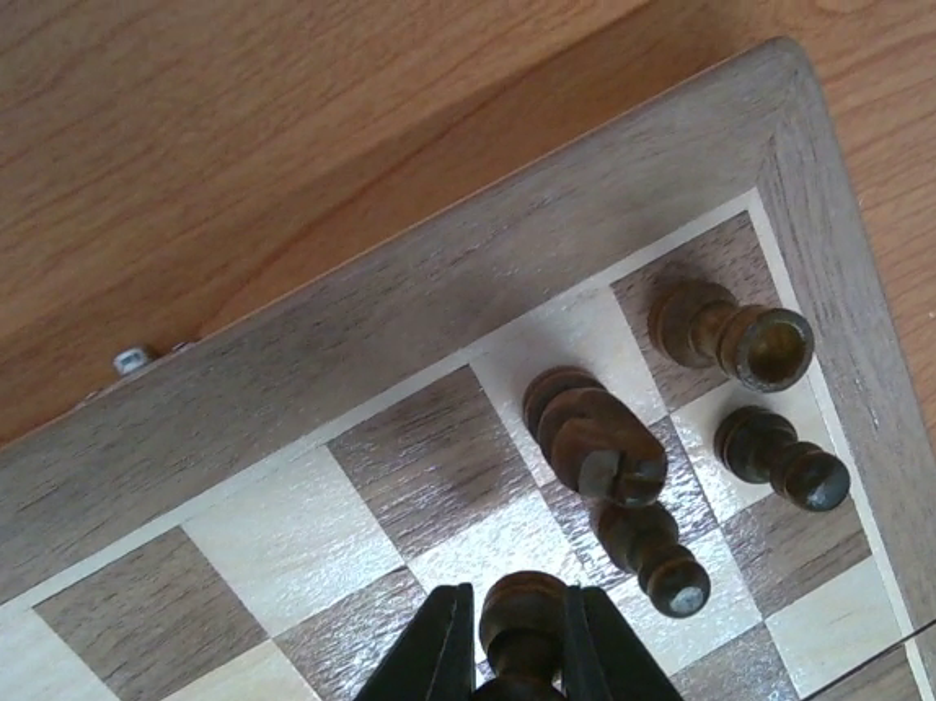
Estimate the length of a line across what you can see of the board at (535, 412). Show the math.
Real size ≈ 16.9 cm
Edges: (77, 412), (918, 412)
Size in pixels = 918 − 77 = 841 px
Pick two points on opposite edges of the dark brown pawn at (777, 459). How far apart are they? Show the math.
Real size ≈ 2.8 cm
Edges: (724, 419), (836, 504)
Size in pixels = √((836 − 724)² + (504 − 419)²) = 141 px
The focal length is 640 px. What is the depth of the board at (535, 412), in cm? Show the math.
Depth = focal length × real size / size in pixels = 640 × 16.9 / 841 = 12.9 cm
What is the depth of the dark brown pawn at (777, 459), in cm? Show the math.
Depth = focal length × real size / size in pixels = 640 × 2.8 / 141 = 12.7 cm
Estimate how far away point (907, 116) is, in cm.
15.0
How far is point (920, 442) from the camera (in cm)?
14.4
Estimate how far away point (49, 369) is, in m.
0.128
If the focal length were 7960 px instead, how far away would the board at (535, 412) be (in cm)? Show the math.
Depth = focal length × real size / size in pixels = 7960 × 16.9 / 841 = 160.0 cm
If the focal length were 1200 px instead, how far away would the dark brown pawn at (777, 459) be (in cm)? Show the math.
Depth = focal length × real size / size in pixels = 1200 × 2.8 / 141 = 23.8 cm
